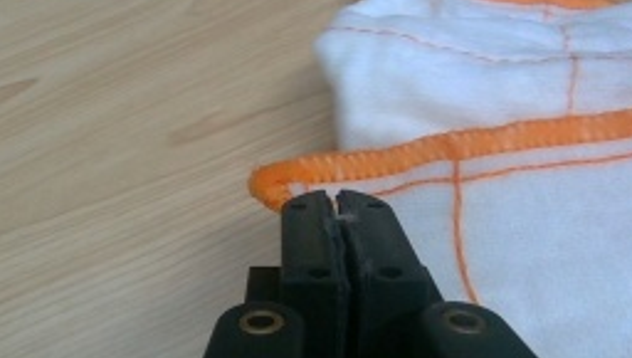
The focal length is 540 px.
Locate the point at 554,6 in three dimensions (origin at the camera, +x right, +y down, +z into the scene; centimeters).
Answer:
(8.7, -6.3, 20.8)

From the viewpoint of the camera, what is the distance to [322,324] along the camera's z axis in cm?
7.7

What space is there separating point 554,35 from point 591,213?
0.256 feet

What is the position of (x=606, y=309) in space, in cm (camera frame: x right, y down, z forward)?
(5.4, 2.5, 10.2)

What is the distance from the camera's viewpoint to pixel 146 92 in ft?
0.634

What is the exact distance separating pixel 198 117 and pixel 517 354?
0.145 m

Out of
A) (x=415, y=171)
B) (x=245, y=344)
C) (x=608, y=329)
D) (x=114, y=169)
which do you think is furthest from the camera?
(x=114, y=169)

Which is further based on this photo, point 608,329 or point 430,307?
point 608,329

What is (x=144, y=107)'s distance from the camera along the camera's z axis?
190mm

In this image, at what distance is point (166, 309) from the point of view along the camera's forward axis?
14.8cm

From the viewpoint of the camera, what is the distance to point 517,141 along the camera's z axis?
12.1 centimetres

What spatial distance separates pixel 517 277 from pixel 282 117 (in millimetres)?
103

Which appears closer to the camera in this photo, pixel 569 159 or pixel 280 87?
pixel 569 159

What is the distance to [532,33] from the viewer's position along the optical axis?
0.168 meters

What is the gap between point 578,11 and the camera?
20.5 centimetres

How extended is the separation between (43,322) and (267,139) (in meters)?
0.089

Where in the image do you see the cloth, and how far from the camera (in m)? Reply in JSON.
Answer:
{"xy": [559, 230], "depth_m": 0.110}

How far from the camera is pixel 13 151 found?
0.591 ft
